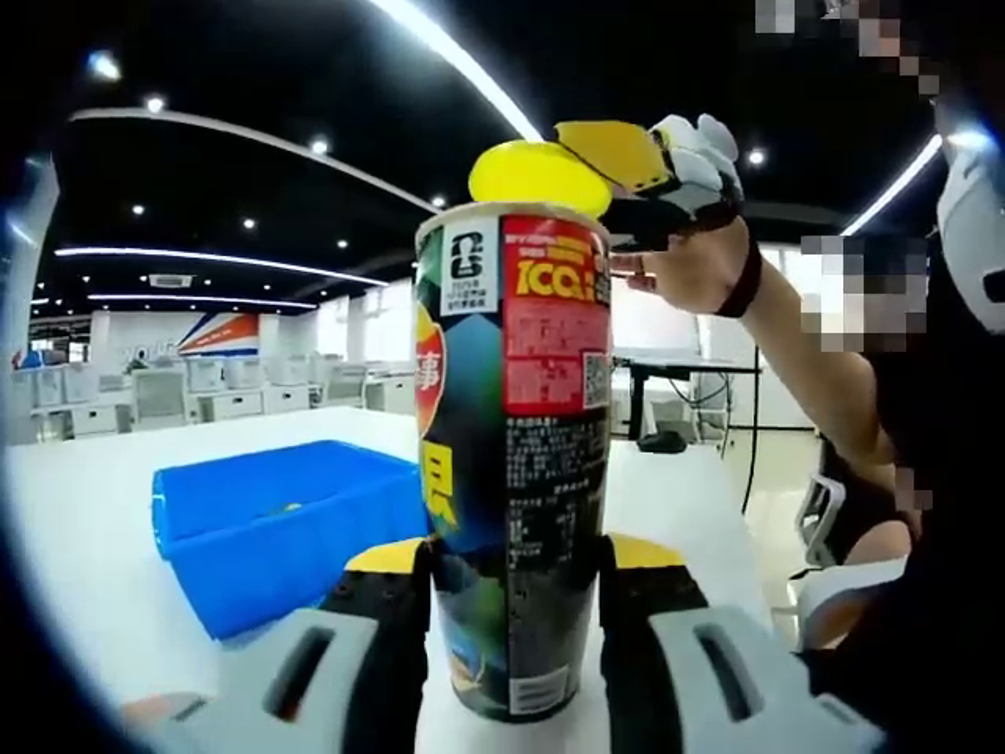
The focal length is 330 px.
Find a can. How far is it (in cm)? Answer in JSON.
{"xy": [514, 275], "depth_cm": 7.8}
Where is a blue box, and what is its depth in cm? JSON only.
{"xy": [256, 530], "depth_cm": 13.0}
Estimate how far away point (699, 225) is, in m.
0.163
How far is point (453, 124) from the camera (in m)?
2.122
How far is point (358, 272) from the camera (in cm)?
523.1
